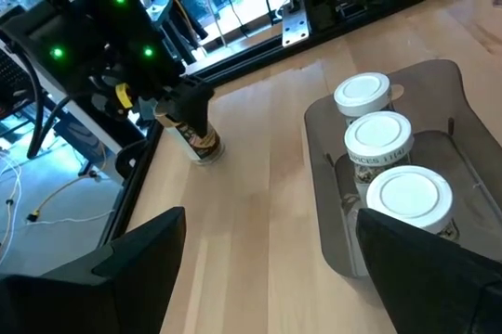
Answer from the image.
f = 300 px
How far do the fingertips need to slide left or right to match up with the lid at pixel (x=409, y=194)?
Options: 9.2 cm to the left | 9.2 cm to the right
9.2 cm to the right
Distance between end-effector fingertips and the round jar at pixel (x=377, y=135)?
Options: 14.4 cm | 31.1 cm
14.4 cm
Suppose you drive the end effector forward by 3 cm. Would you still come up short of the lid at pixel (x=409, y=194)?
Options: No | Yes
Yes
